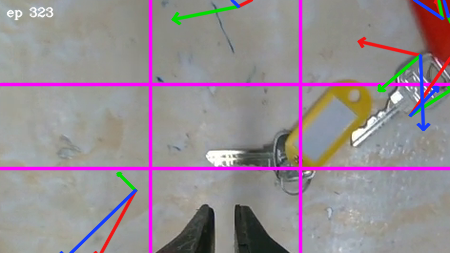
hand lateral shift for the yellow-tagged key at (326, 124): right 4.7 cm
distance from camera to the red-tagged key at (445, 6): 15.8 cm
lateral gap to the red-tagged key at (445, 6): right 9.4 cm
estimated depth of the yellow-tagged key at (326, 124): 17.8 cm
